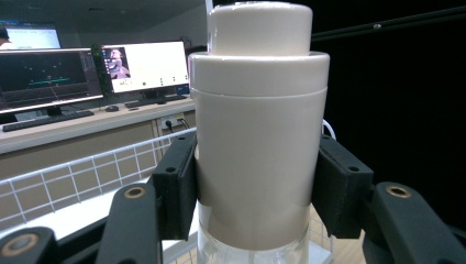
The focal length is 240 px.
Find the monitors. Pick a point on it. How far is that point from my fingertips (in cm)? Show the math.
Where the fingertips would meet: at (253, 147), depth ~ 11.4 cm
Monitors: at (146, 66), depth ~ 182.9 cm
Ahead = object depth - fingertip depth = 182.9 - 11.4 = 171.5 cm
Right of the fingertips ~ -67.3 cm
Down from the fingertips ~ -51.2 cm
Straight-line distance = sqrt(ahead**2 + right**2 + down**2) = sqrt(171.5**2 + (-67.3)**2 + (-51.2)**2) = 191.2 cm
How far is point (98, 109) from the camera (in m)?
1.67
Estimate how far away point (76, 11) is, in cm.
404.9
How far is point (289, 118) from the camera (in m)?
0.07
